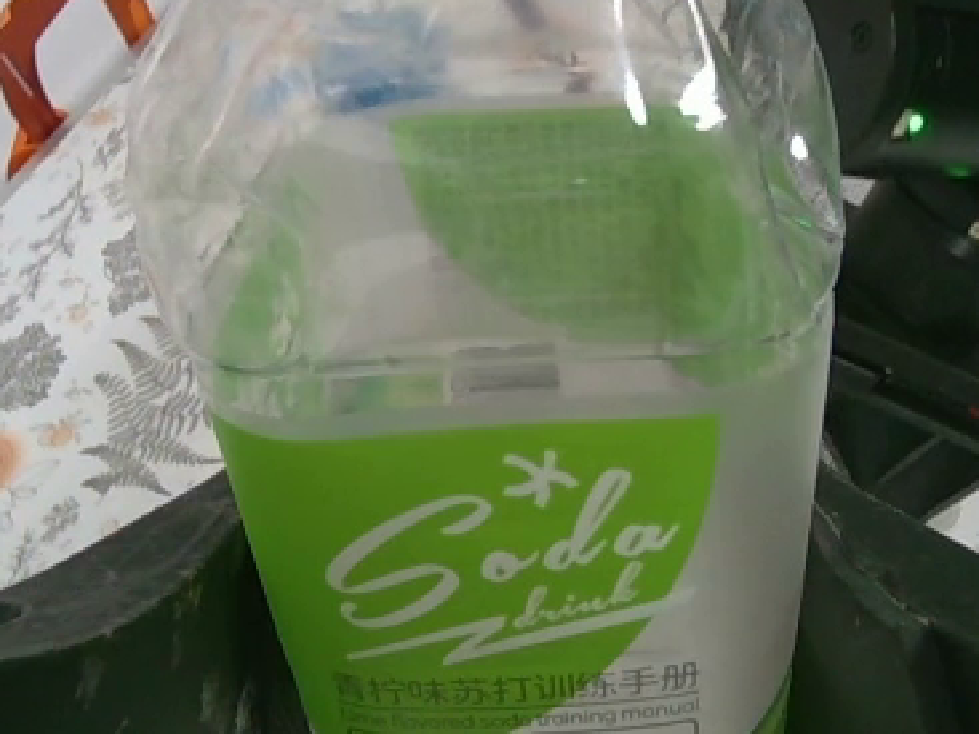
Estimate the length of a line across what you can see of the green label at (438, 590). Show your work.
Real span ≈ 3.5 cm
Opposite edges: (269, 591), (687, 589)
Span in the image = √((687 − 269)² + (591 − 589)²) = 418 px
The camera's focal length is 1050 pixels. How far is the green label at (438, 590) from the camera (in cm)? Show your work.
Distance = focal length × real span / span in the image = 1050 × 3.5 / 418 = 8.8 cm
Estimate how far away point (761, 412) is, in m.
0.079
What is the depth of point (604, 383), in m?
0.076
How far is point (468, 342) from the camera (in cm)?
7.5
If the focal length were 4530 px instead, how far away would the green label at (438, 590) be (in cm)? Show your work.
Distance = focal length × real span / span in the image = 4530 × 3.5 / 418 = 37.9 cm
